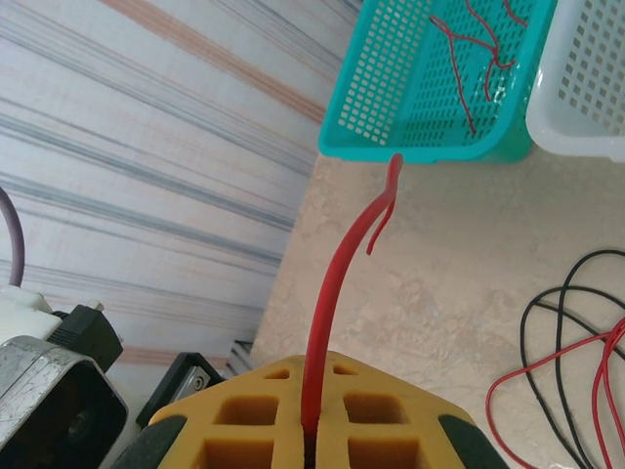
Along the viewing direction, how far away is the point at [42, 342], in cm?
10.7
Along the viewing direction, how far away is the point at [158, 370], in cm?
68.4
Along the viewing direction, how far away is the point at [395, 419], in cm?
7.0
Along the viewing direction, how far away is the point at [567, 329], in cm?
32.3
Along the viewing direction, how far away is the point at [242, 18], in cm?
64.5
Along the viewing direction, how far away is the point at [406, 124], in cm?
53.4
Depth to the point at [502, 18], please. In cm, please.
45.5
